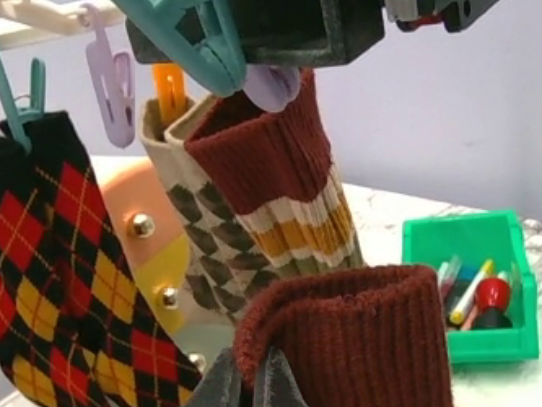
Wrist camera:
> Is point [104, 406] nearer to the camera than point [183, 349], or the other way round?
point [104, 406]
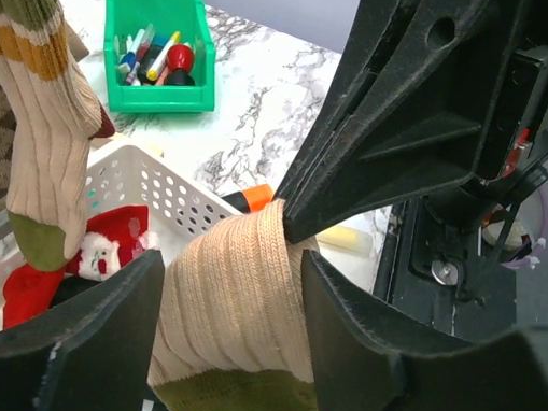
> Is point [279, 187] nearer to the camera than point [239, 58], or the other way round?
point [279, 187]
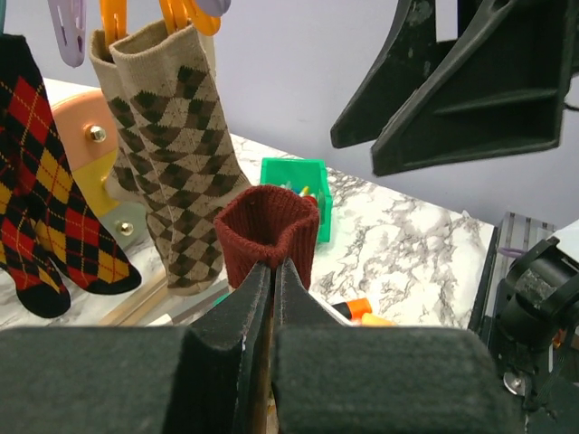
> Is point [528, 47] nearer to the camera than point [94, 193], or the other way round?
point [528, 47]
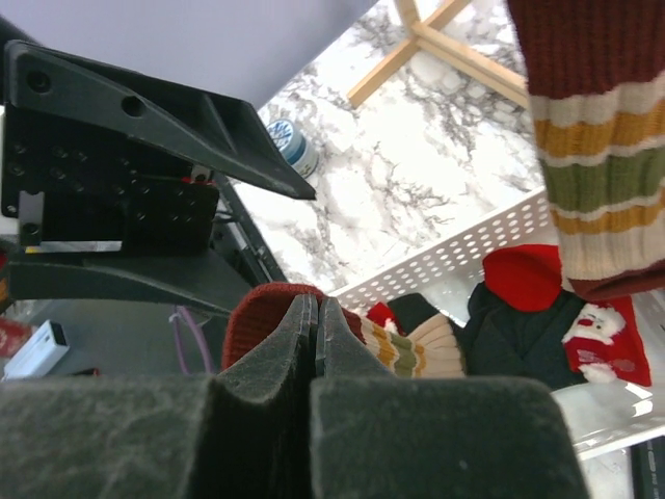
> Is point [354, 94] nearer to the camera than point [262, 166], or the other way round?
point [262, 166]
